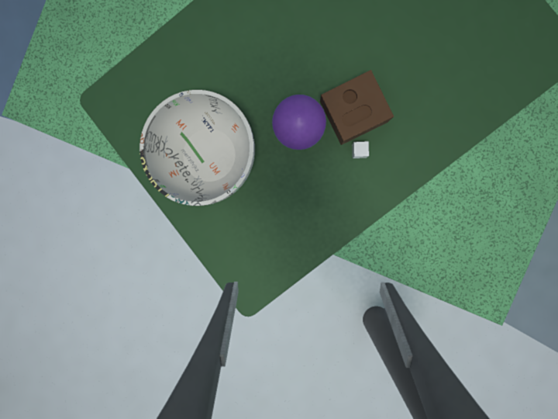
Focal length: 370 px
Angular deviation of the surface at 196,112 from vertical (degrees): 34
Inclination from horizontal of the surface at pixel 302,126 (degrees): 23
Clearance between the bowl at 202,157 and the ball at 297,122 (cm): 3
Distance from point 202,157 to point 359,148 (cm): 23
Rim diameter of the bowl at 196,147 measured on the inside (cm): 14
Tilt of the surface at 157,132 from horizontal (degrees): 76
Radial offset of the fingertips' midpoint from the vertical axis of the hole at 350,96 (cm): 20
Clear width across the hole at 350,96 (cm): 2
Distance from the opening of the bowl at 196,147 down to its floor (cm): 7
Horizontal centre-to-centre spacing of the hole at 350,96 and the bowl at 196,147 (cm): 22
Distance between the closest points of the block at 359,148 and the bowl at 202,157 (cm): 14
